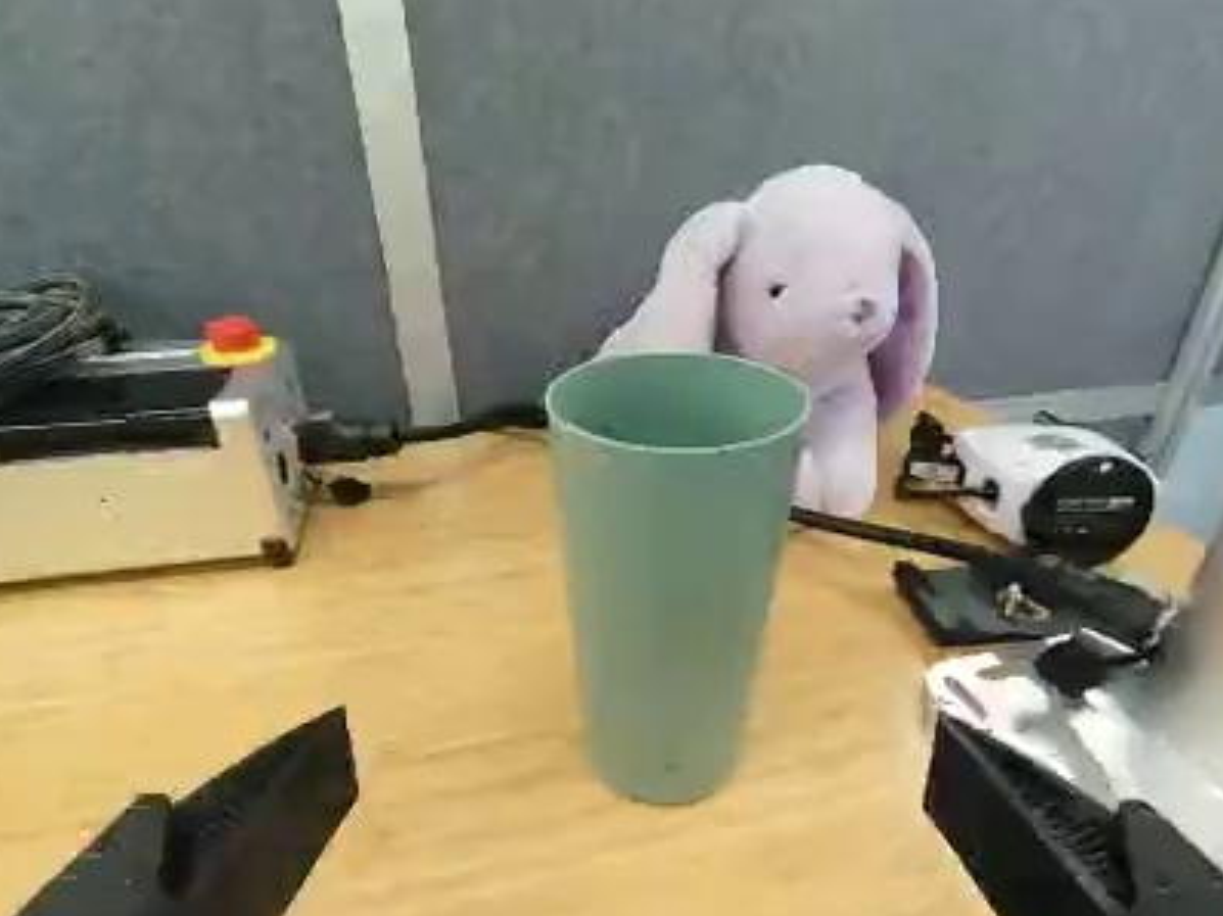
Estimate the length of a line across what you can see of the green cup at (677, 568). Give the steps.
Actual size ≈ 17.9 cm
Endpoints: (677, 356), (677, 801)
Size in pixels = 801 − 356 = 445 px
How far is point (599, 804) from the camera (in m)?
0.315
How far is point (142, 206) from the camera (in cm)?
52.5
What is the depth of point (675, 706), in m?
0.273
